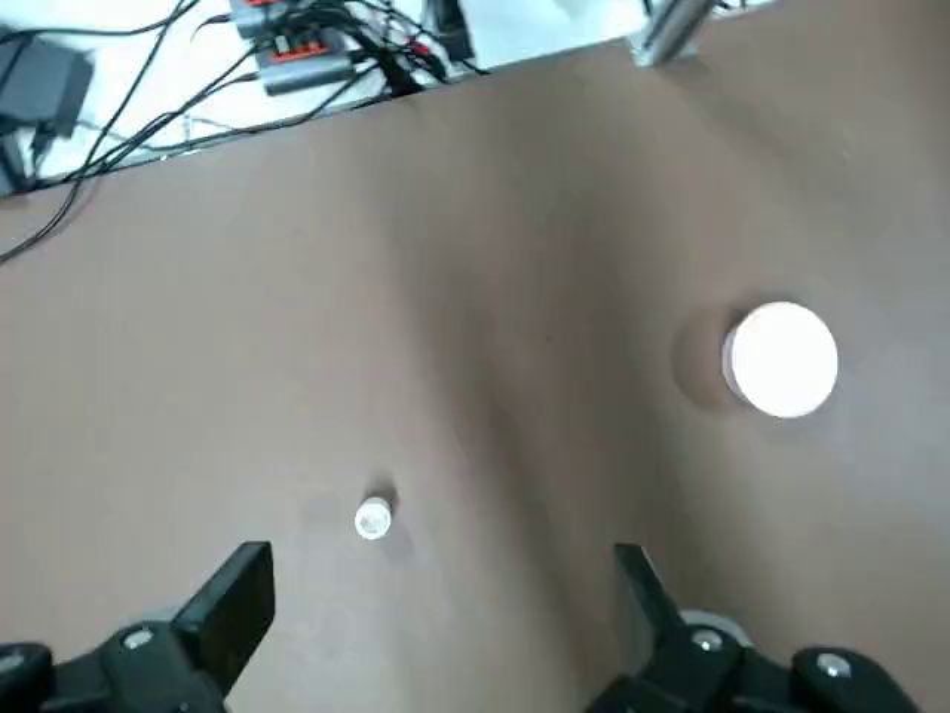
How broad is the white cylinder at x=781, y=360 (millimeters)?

Around 122 millimeters.

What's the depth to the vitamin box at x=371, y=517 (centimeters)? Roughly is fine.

Around 55 centimeters.

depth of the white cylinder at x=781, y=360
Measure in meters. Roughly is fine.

Around 0.60 meters.

